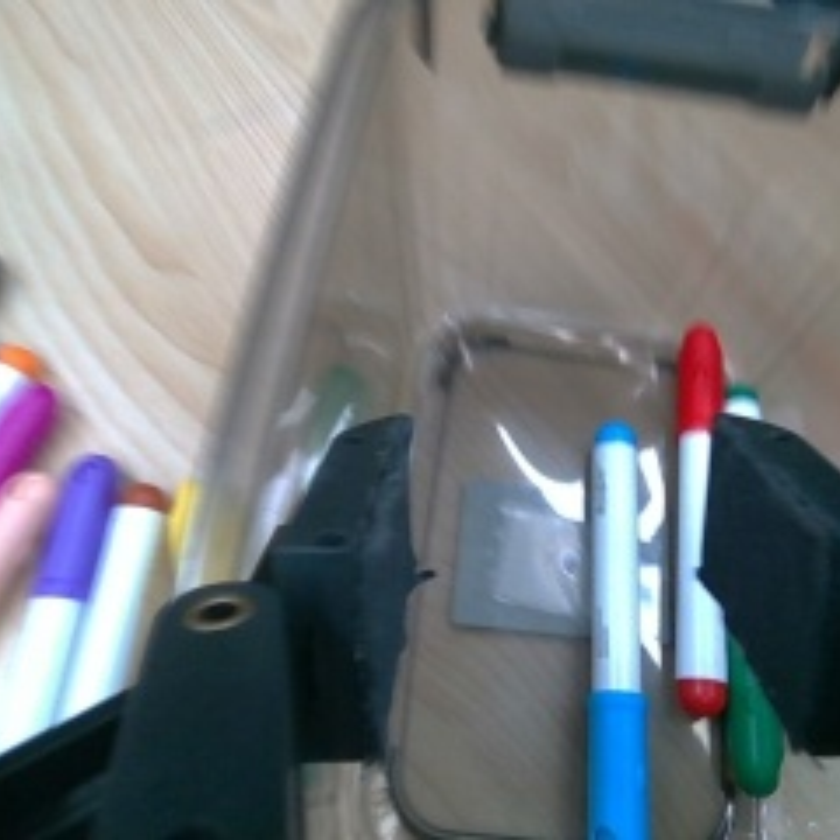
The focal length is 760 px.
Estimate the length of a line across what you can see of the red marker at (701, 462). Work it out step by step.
Physical size ≈ 13.5 cm
Edge pixels: (701, 323), (701, 715)
Apparent size = 715 − 323 = 392 px
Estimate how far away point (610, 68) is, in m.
0.212
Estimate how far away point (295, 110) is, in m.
0.338
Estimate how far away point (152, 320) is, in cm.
28.3
